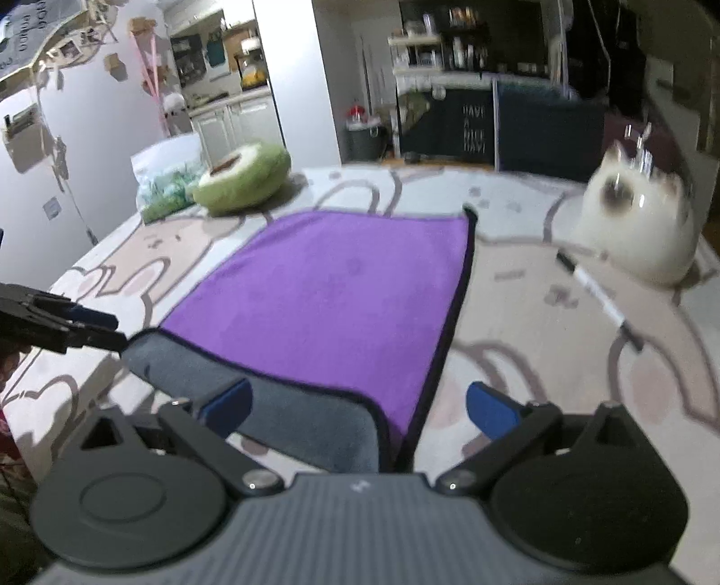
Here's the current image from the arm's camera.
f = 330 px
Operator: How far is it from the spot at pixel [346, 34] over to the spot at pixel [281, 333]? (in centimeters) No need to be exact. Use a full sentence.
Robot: The spot at pixel [346, 34] and the spot at pixel [281, 333] sit about 244 cm from each other.
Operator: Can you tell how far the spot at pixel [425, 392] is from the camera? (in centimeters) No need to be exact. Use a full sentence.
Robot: The distance from the camera to the spot at pixel [425, 392] is 23 cm.
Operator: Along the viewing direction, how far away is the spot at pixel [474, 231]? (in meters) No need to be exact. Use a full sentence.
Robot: The spot at pixel [474, 231] appears at a camera distance of 0.38 m.
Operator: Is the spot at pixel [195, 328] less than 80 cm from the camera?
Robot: yes
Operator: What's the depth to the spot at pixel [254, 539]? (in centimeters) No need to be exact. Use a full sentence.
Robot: From the viewpoint of this photo, the spot at pixel [254, 539] is 4 cm away.
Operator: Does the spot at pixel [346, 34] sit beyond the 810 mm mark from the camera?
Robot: yes
